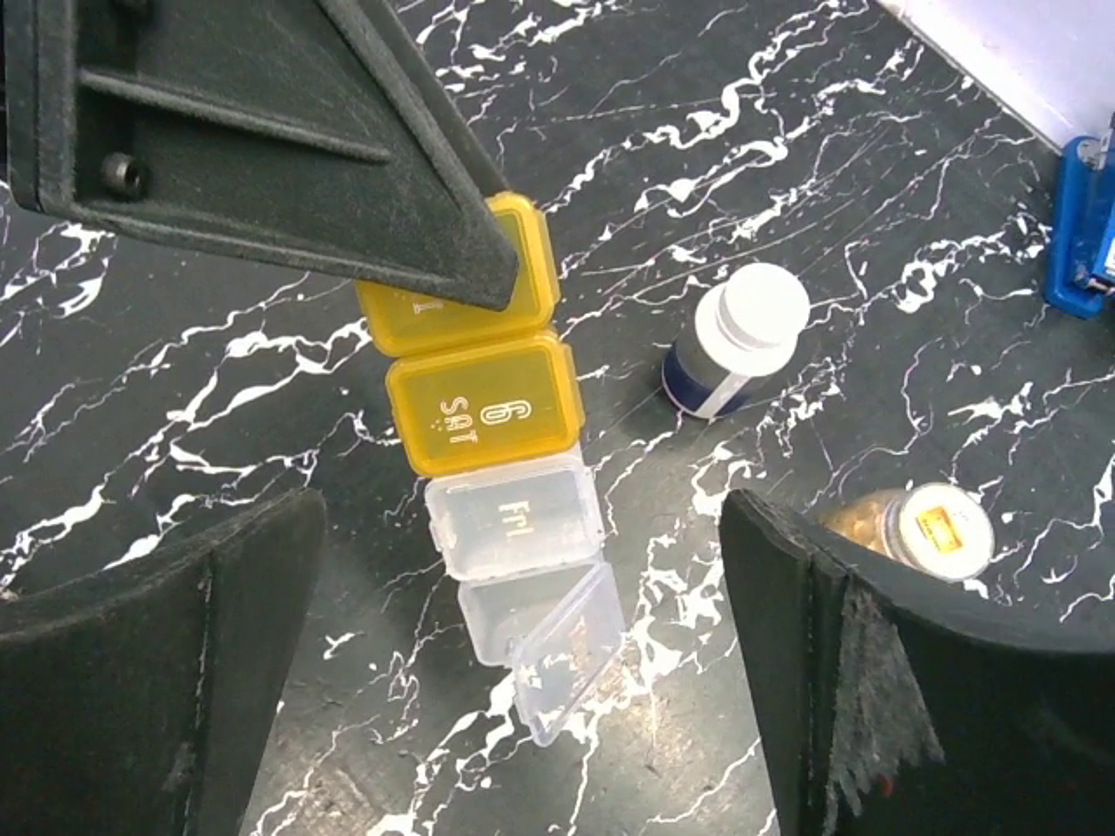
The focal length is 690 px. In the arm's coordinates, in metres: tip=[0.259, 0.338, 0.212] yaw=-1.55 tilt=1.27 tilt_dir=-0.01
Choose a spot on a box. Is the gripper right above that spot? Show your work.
Box: pixel (457, 410)
Spot straight below the gripper: (518, 515)
Gap right in the image ≈ -0.015 m
Gap up in the image ≈ 0.019 m
Image right, in the arm's axes = (cos(yaw), sin(yaw)) = (cos(-1.55), sin(-1.55)) = (0.021, -1.000)
Image up, in the arm's axes = (-sin(yaw), cos(yaw)) = (1.000, 0.021)
Move = gap right × image right + gap up × image up = -0.015 × (0.021, -1.000) + 0.019 × (1.000, 0.021) = (0.019, 0.015) m
Goal = tip + move = (0.259, 0.338) + (0.019, 0.015) = (0.278, 0.353) m
Distance to move = √(0.019² + 0.015²) = 0.024 m
Lined up (within 0.02 m)? 0.024 ≥ 0.02, so no
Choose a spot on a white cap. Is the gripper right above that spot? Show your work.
White cap: pixel (765, 300)
Spot straight below the gripper: (518, 515)
Gap right in the image ≈ 0.114 m
Gap up in the image ≈ 0.123 m
Image right, in the arm's axes = (cos(yaw), sin(yaw)) = (cos(-1.55), sin(-1.55)) = (0.021, -1.000)
Image up, in the arm's axes = (-sin(yaw), cos(yaw)) = (1.000, 0.021)
Move = gap right × image right + gap up × image up = 0.114 × (0.021, -1.000) + 0.123 × (1.000, 0.021) = (0.125, -0.111) m
Goal = tip + move = (0.259, 0.338) + (0.125, -0.111) = (0.384, 0.227) m
Distance to move = √(0.125² + (-0.111)²) = 0.167 m
Lined up (within 0.02 m)? 0.167 ≥ 0.02, so no
